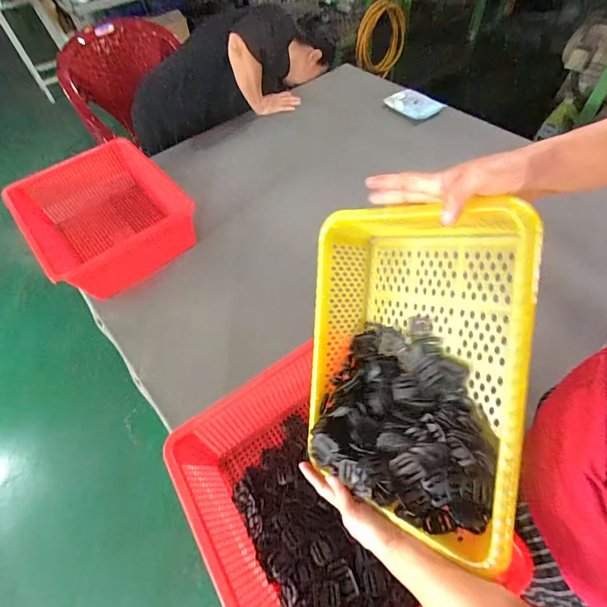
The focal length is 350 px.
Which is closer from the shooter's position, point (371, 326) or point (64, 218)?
point (371, 326)

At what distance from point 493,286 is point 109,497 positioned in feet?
4.44

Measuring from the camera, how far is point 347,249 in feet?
1.56

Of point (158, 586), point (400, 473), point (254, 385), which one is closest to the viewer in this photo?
point (400, 473)

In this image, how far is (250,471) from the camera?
577 mm

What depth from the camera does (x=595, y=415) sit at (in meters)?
0.30

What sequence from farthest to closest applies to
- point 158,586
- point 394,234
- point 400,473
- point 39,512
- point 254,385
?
point 39,512 > point 158,586 > point 254,385 > point 394,234 > point 400,473

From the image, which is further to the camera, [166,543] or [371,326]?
[166,543]

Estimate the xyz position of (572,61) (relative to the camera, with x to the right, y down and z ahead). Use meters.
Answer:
(1.406, -1.261, 1.655)

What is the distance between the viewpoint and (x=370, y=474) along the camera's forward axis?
40.7cm

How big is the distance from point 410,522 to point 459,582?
65 millimetres

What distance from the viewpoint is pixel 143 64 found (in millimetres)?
1383

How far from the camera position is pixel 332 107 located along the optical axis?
3.873 ft

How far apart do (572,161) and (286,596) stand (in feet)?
1.95

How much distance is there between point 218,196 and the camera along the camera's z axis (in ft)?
3.78

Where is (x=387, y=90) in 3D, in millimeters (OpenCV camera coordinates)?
(308, -773, 1194)

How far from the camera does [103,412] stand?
1.30 metres

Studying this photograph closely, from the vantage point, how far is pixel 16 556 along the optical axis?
1141 mm

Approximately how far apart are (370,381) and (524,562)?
10.29 inches

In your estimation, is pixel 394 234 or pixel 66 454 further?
pixel 66 454

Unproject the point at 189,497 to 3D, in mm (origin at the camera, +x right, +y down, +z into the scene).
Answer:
(-142, 244, 460)

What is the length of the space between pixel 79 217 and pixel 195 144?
0.41 meters

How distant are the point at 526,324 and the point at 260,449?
1.533ft
